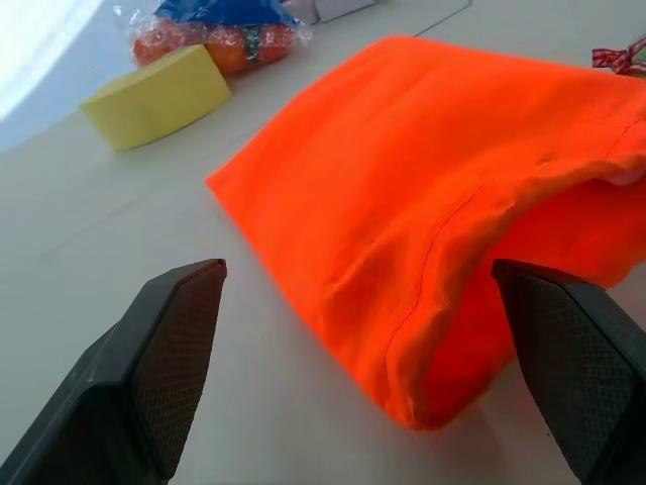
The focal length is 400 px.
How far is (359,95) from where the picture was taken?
0.20 meters

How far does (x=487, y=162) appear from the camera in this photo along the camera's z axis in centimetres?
12.5

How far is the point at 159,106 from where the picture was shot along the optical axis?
1.144 ft

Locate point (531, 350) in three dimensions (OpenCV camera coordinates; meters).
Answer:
(0.043, 0.022, 0.082)

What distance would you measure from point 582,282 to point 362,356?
5.5 centimetres

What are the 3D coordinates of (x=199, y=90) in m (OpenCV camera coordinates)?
(-0.109, -0.136, 0.350)

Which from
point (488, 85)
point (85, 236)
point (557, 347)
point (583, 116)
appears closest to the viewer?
point (557, 347)

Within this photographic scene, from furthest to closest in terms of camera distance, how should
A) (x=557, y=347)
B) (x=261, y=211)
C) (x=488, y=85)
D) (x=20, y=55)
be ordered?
1. (x=20, y=55)
2. (x=261, y=211)
3. (x=488, y=85)
4. (x=557, y=347)

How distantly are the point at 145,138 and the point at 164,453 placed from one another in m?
0.36

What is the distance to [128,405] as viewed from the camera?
58mm

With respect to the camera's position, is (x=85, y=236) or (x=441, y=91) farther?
(x=85, y=236)

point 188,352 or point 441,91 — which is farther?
point 441,91

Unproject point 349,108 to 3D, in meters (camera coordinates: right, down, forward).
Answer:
(0.013, -0.066, 0.193)

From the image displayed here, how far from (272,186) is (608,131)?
139mm

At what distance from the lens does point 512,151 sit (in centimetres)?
12.4

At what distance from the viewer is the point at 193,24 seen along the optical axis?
0.36 meters

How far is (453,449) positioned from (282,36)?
1.201 ft

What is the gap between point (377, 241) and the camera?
116 millimetres

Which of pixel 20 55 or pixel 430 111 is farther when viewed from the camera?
pixel 20 55

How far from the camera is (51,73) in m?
0.75

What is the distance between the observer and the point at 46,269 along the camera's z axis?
0.27 meters

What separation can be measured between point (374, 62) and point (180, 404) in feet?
0.63
